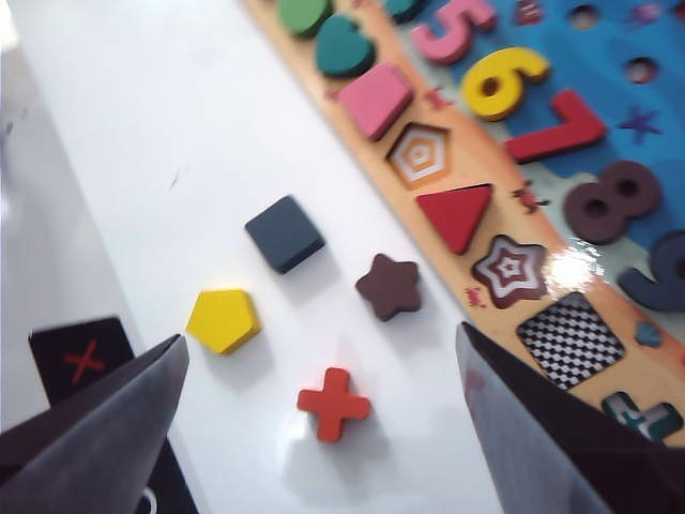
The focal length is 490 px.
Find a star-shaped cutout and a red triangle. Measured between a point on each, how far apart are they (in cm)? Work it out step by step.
Star-shaped cutout: at (389, 286), depth ≈ 22.9 cm
Red triangle: at (455, 211), depth ≈ 22.4 cm
Difference across the image ≈ 4.6 cm
Depth difference = 22.9 - 22.4 = 0.5 cm
Straight-line distance = sqrt(difference across the image^2 + depth difference^2) = sqrt(4.6^2 + 0.5^2) = 4.6 cm
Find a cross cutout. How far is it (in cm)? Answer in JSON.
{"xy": [332, 404], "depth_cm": 21.8}
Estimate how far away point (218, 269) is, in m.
0.254
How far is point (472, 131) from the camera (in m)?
0.230
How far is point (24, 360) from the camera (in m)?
0.300
